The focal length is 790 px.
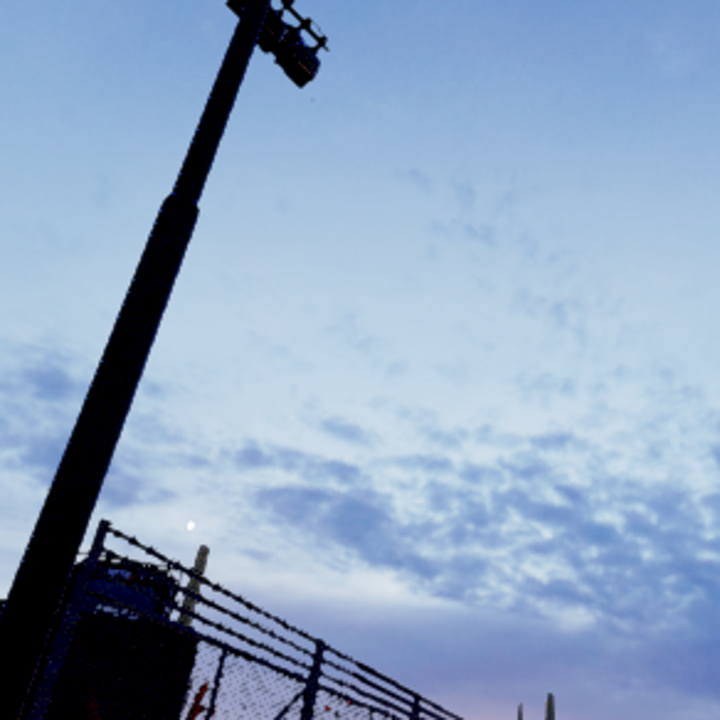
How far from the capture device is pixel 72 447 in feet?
20.6

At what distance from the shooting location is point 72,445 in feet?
20.7

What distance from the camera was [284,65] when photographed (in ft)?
33.8

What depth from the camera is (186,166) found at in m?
7.57

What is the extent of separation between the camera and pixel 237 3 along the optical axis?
10444mm
